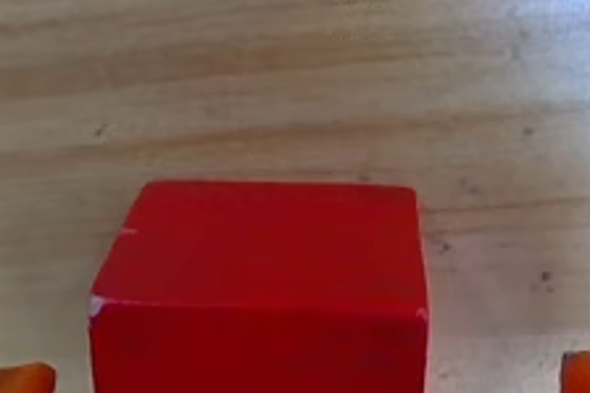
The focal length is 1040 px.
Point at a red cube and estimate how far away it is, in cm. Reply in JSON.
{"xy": [256, 309], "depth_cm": 11.3}
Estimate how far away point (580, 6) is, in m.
0.137
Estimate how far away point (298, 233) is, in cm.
13.2
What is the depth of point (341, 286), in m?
0.118
